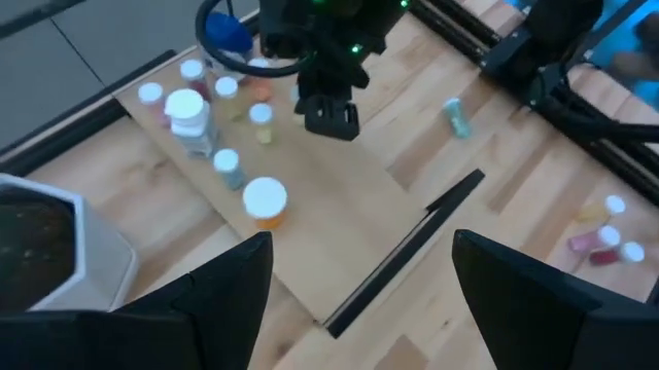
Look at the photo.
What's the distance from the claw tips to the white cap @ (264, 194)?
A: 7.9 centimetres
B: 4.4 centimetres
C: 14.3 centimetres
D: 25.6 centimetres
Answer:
D
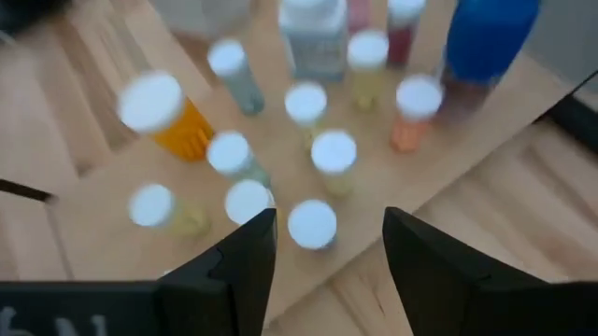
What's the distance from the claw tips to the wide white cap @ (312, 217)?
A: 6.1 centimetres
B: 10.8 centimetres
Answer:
A
